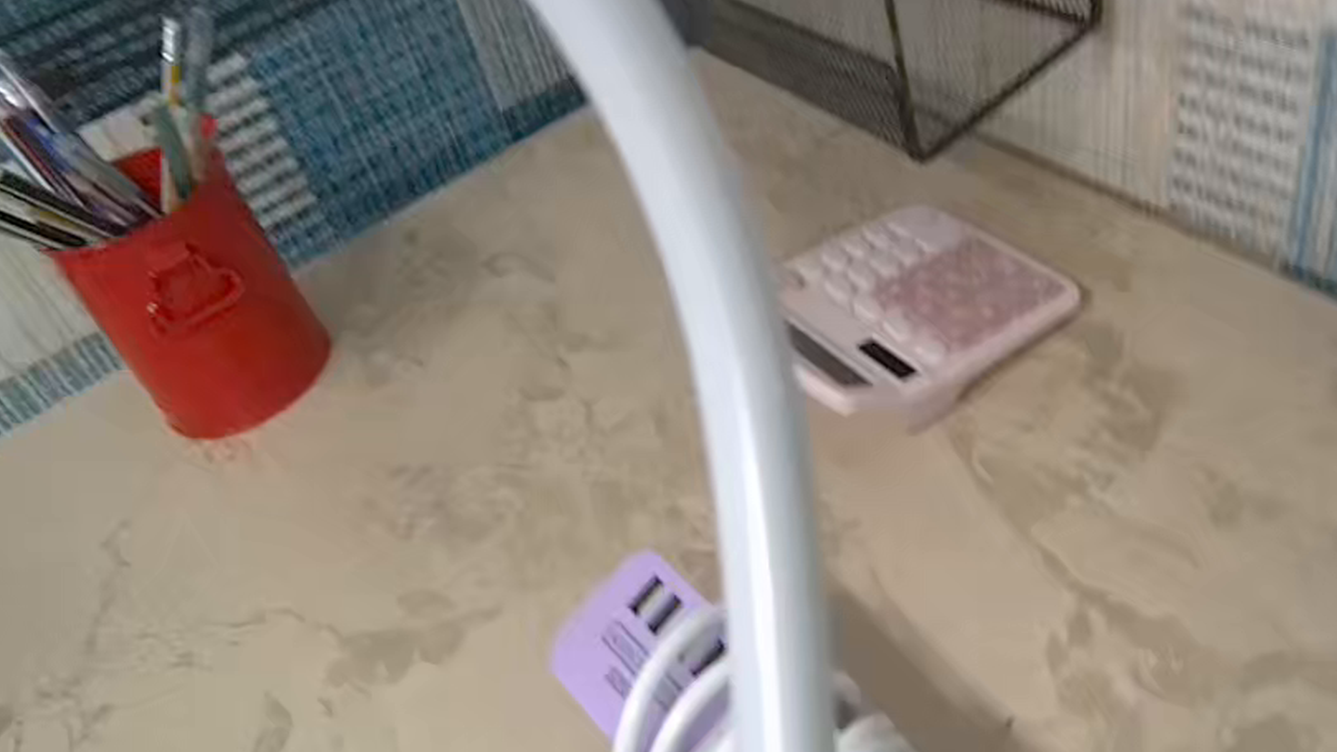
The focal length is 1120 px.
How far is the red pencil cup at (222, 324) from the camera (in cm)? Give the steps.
True size ≈ 10.8 cm
Edges: (153, 224), (281, 409)
Size in pixels = √((281 − 153)² + (409 − 224)²) = 225 px
Depth = focal length × true size / size in pixels = 1120 × 10.8 / 225 = 53.8 cm
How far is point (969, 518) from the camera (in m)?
0.45
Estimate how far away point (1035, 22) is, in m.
0.56
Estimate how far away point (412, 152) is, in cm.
79.4
